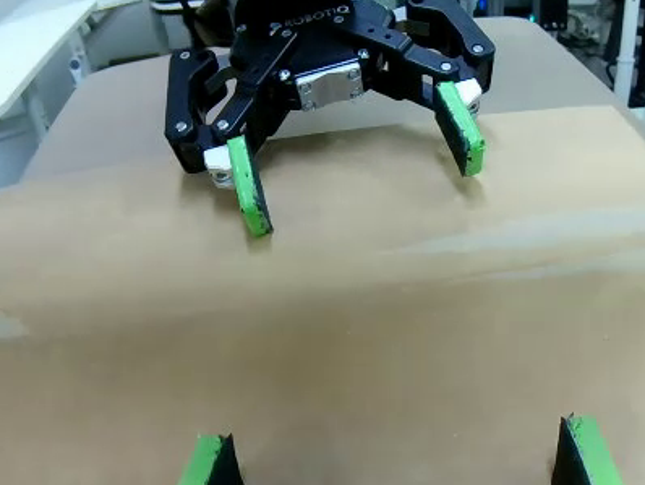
dist the surface at <217, 409> to the surface at <196, 388>?
1.4 cm
Would the surface at <480, 463> be farther from the viewpoint than the surface at <196, 388>?
nope
Give me the depth of the surface at <205, 278>.
22.5 cm
camera distance: the surface at <615, 140> less than the surface at <217, 409>?
nope
Who's farther from the camera here, the surface at <38, 261> or the surface at <248, 446>?
the surface at <38, 261>
